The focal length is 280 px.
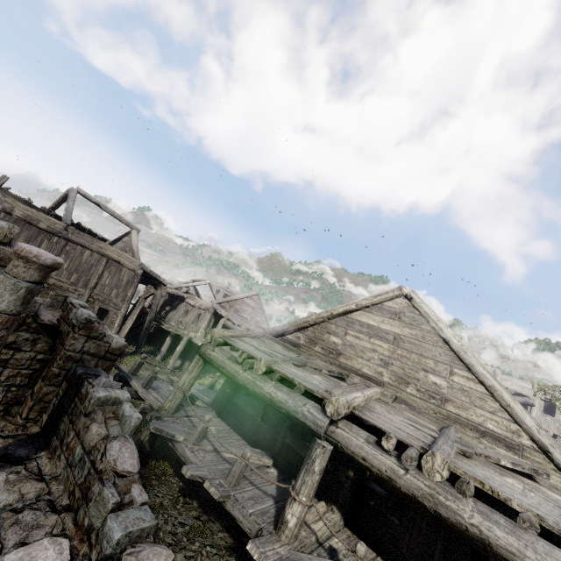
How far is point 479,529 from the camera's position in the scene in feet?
13.4

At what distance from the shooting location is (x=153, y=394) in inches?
342

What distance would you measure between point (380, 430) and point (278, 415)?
3.01m

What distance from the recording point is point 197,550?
563cm

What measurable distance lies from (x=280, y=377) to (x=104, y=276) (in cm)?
1576

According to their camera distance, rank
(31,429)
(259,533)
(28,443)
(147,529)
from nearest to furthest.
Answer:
(147,529) → (259,533) → (28,443) → (31,429)

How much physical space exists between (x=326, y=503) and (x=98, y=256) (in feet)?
58.6

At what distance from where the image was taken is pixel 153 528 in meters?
4.84

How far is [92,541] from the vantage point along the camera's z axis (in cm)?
462

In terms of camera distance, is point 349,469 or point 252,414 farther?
point 252,414

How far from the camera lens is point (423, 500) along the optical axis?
14.8ft

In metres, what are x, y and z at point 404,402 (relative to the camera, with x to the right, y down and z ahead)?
(3.19, 3.15, 7.21)

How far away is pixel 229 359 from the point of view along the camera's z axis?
311 inches

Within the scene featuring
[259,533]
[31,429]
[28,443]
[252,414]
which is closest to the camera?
[259,533]

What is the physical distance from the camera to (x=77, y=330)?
6.89m

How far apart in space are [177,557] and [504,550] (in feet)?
17.8

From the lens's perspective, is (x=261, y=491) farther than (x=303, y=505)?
Yes

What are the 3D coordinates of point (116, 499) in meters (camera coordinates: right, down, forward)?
(-2.82, 3.76, 4.82)

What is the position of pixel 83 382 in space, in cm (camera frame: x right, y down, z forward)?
(-457, 237, 652)

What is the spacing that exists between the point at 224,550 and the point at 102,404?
4040mm

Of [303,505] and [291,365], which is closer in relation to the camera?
[303,505]

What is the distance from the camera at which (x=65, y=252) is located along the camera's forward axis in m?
16.2

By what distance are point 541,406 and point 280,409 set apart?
86.7 feet
